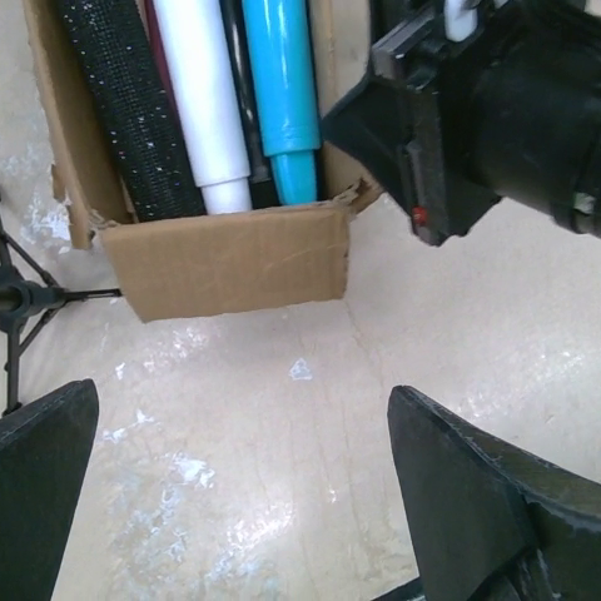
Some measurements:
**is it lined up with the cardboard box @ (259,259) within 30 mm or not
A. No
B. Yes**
A

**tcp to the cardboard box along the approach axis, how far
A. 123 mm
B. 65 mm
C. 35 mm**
A

